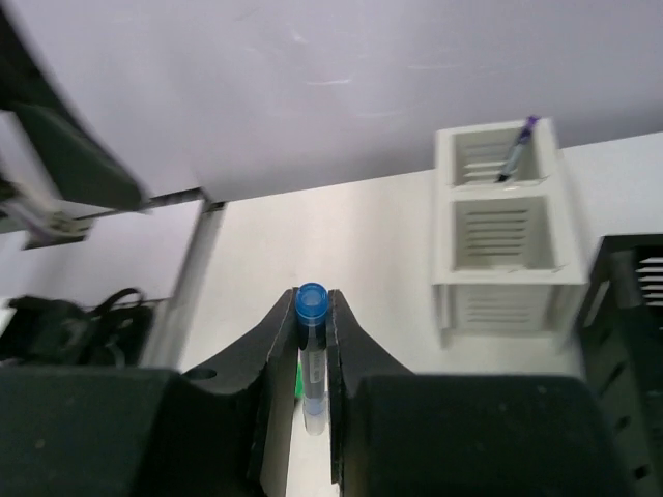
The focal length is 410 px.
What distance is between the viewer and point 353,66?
1.619 feet

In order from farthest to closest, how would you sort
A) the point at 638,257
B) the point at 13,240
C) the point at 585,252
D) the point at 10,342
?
1. the point at 13,240
2. the point at 585,252
3. the point at 10,342
4. the point at 638,257

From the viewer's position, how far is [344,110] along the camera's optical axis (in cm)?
54.5

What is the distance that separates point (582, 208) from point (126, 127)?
618 millimetres

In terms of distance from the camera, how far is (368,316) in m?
0.462

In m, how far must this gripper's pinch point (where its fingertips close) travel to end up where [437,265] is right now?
0.196

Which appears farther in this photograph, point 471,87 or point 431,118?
point 431,118

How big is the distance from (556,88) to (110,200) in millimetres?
520

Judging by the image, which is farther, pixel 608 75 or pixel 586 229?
pixel 608 75

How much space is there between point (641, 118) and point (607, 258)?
35.5 centimetres

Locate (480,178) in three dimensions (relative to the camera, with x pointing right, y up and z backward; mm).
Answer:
(163, 84, -445)

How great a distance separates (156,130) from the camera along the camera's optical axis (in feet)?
1.936

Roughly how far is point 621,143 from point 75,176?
23.18 inches

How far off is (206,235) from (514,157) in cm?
44.9

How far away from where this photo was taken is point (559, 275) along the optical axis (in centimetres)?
29.1

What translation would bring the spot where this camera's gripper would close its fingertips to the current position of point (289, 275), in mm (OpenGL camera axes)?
(-49, -11, -381)

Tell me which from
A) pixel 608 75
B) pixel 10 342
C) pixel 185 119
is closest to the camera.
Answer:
pixel 10 342

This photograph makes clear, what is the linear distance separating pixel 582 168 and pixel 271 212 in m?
0.419

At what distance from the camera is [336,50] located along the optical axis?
478mm

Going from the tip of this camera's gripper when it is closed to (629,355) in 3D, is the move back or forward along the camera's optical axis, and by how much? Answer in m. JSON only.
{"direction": "forward", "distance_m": 0.100}

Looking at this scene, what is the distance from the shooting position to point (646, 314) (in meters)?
0.258

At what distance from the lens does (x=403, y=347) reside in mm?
429

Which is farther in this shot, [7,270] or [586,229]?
[7,270]

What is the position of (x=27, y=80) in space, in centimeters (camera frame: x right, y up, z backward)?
(-14.5, 8.3, -19.1)

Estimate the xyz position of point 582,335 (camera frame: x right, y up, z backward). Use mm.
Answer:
(222, -72, -356)

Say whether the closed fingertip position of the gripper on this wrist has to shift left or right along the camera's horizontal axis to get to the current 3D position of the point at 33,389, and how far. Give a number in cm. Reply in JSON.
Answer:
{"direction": "left", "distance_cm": 1.8}

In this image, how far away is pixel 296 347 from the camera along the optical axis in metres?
0.125
